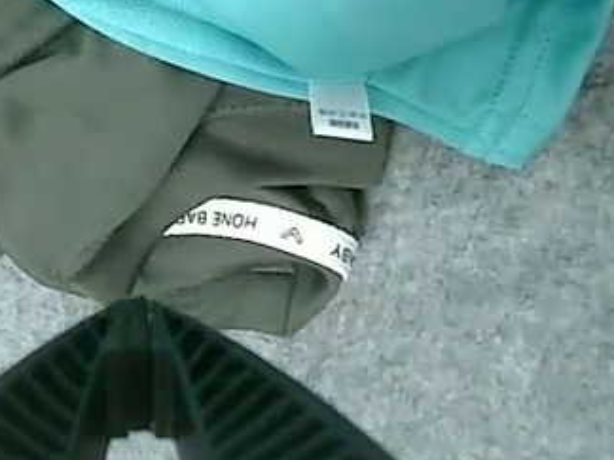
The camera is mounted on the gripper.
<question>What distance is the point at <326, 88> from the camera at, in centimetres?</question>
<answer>19.5 centimetres</answer>
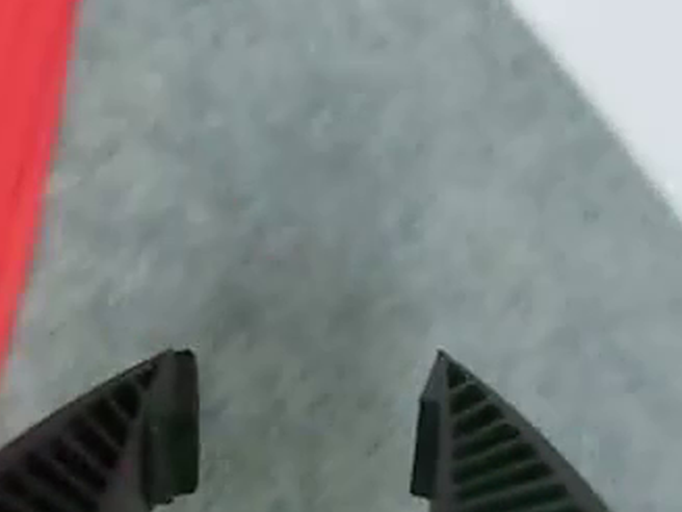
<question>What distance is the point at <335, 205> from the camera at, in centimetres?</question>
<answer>25.4 centimetres</answer>
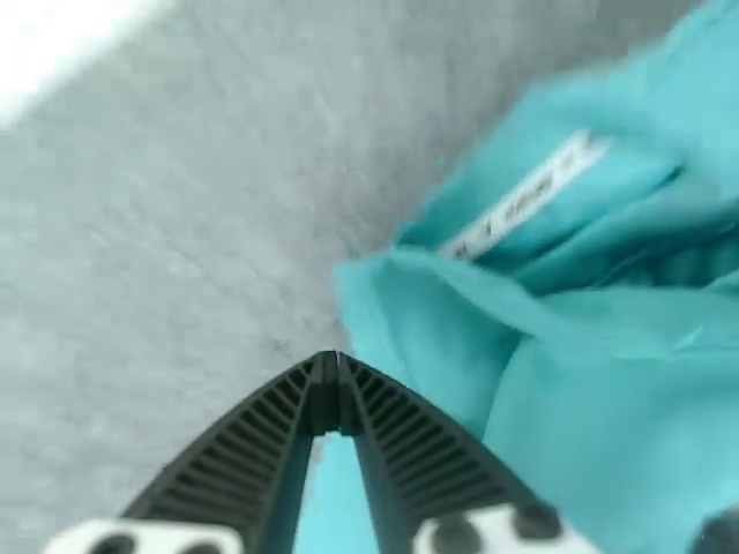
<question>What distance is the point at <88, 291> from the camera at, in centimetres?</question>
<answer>24.8 centimetres</answer>
